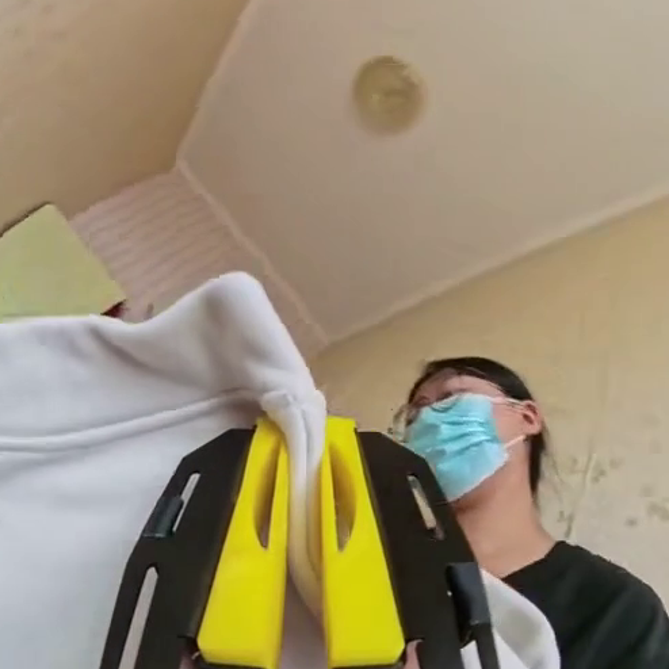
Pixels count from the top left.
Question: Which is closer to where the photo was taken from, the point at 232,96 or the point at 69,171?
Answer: The point at 69,171.

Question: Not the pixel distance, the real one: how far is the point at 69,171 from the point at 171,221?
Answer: Approx. 1.18 metres.

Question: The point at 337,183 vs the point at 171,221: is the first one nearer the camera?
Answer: Yes.

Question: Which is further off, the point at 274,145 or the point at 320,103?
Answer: The point at 274,145.

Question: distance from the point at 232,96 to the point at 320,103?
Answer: Approx. 0.89 metres.

